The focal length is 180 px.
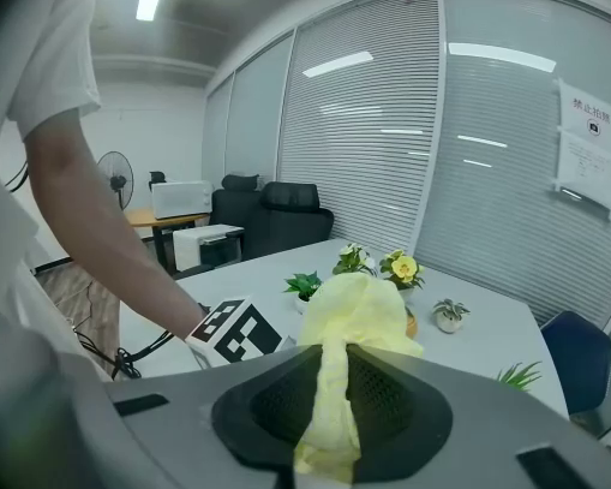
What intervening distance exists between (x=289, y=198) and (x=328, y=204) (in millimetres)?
234

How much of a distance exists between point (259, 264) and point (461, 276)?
85.9 cm

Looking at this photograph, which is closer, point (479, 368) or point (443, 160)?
point (479, 368)

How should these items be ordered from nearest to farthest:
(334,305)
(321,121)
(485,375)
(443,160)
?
(334,305)
(485,375)
(443,160)
(321,121)

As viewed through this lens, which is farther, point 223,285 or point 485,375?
point 223,285

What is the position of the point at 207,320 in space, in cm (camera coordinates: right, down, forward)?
(-10.4, 7.6, 17.1)

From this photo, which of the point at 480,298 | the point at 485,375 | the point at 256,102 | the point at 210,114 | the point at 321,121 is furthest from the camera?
the point at 210,114

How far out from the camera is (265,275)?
57.0cm

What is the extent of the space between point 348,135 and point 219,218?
116.4cm

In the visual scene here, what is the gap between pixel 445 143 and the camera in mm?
586

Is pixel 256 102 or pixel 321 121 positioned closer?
pixel 321 121

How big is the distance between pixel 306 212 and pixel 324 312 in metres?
0.962

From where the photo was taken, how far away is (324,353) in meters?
0.100

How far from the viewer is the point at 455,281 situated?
57.4 centimetres

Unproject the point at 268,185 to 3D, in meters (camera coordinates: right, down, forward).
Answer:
(-0.226, -0.351, 1.068)

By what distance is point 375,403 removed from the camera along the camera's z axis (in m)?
0.066

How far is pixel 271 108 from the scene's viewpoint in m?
1.339

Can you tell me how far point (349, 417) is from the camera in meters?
0.084

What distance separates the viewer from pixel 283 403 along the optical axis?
6.5cm

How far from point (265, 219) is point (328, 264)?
1.908 feet

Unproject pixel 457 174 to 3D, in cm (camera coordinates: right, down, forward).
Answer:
(62.8, -30.7, 57.9)

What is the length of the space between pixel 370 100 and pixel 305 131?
482 millimetres

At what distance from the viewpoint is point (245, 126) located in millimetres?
1661
